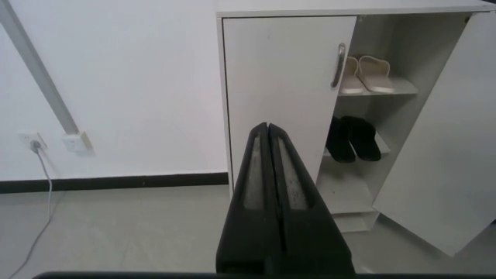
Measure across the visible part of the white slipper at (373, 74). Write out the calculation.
Real span ≈ 7.8 cm
Edges: (356, 74), (388, 74)
Apparent span = 388 − 356 = 32 px
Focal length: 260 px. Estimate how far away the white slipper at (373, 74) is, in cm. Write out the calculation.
Depth = focal length × real span / apparent span = 260 × 7.8 / 32 = 63.4 cm
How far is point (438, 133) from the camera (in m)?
0.566
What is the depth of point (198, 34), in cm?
67.0
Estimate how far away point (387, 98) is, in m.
0.720
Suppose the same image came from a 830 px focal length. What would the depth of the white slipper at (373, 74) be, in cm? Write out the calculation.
Depth = focal length × real span / apparent span = 830 × 7.8 / 32 = 202.3 cm
